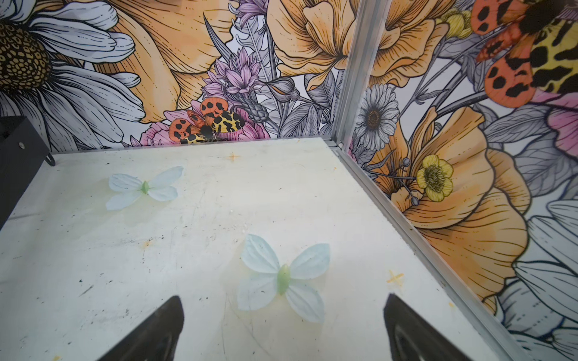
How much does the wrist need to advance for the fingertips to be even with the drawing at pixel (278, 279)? approx. 90 millimeters
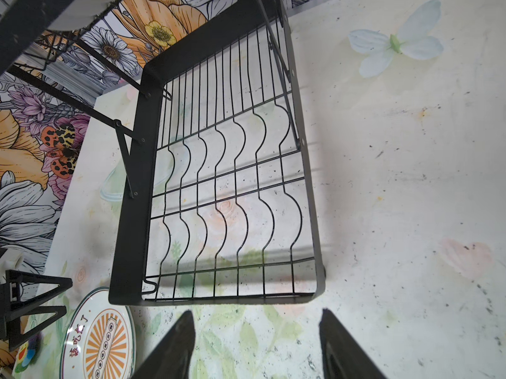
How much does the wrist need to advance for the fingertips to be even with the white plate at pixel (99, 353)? approx. 164 millimeters
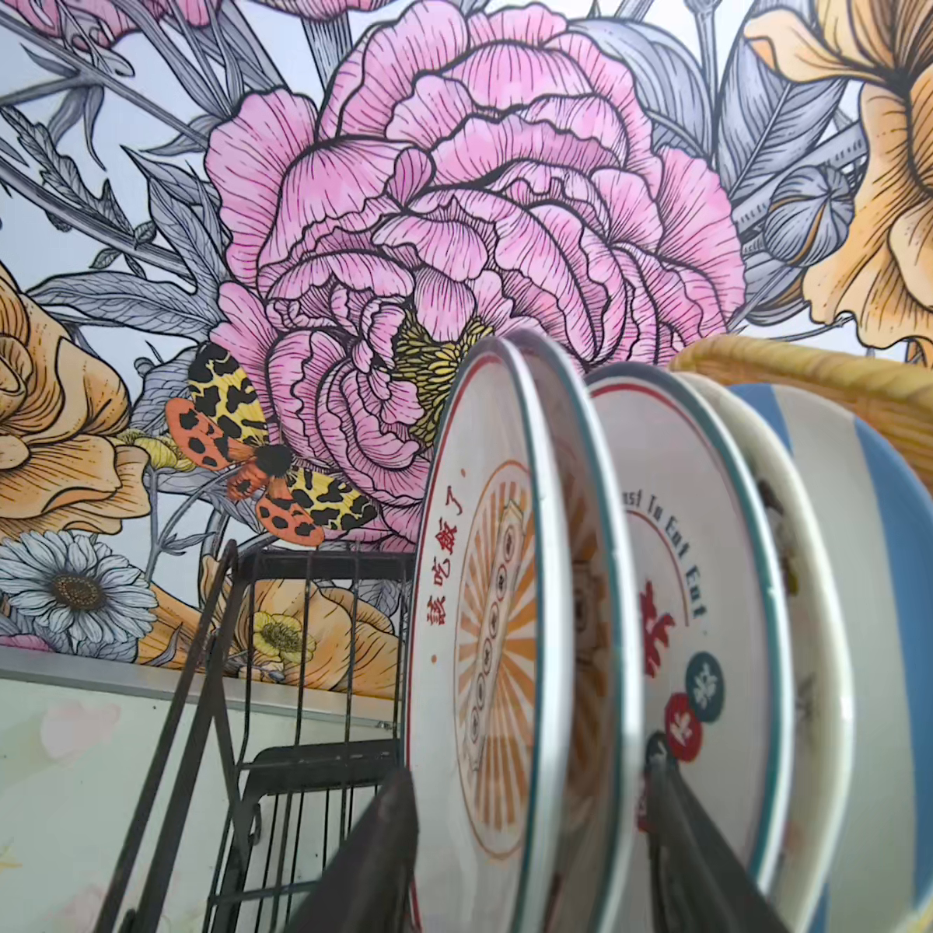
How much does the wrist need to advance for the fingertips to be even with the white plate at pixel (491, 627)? approx. 66 millimeters
